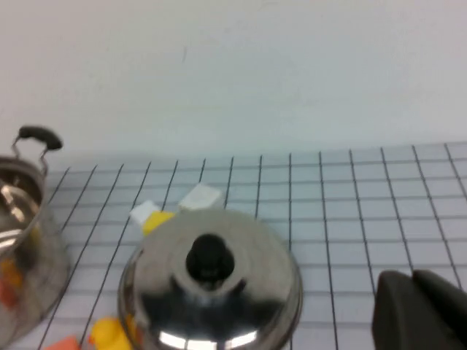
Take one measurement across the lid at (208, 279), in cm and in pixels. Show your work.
True span ≈ 21.6 cm
Edges: (121, 279), (300, 279)
Span in pixels = 300 − 121 = 179 px
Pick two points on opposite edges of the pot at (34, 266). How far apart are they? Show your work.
True span ≈ 25.0 cm
Edges: (34, 127), (34, 325)
Span in pixels = 325 − 127 = 198 px
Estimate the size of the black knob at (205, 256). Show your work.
True span ≈ 5.4 cm
Edges: (193, 244), (226, 277)
Span in pixels = √((226 − 193)² + (277 − 244)²) = 47 px
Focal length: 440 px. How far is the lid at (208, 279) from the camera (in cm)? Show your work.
Distance from the camera = focal length × true span / span in pixels = 440 × 21.6 / 179 = 53.1 cm
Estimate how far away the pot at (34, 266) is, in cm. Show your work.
Distance from the camera = focal length × true span / span in pixels = 440 × 25.0 / 198 = 55.6 cm
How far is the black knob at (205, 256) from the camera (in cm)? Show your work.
Distance from the camera = focal length × true span / span in pixels = 440 × 5.4 / 47 = 50.6 cm
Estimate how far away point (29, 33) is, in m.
0.655
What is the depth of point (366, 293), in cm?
53.8
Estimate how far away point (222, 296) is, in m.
0.482
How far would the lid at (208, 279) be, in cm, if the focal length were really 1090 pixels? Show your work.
Distance from the camera = focal length × true span / span in pixels = 1090 × 21.6 / 179 = 131.5 cm
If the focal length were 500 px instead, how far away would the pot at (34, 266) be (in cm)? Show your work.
Distance from the camera = focal length × true span / span in pixels = 500 × 25.0 / 198 = 63.1 cm
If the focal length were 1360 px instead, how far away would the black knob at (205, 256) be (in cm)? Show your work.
Distance from the camera = focal length × true span / span in pixels = 1360 × 5.4 / 47 = 156.3 cm
